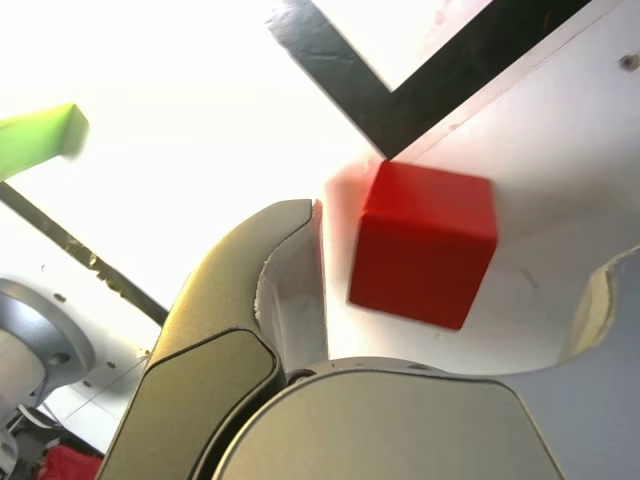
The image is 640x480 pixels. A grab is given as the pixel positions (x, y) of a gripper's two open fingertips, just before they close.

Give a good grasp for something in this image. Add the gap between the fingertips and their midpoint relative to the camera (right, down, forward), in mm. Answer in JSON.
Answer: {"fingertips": [[341, 208], [508, 246]], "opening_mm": 62, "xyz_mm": [39, -5, 146]}

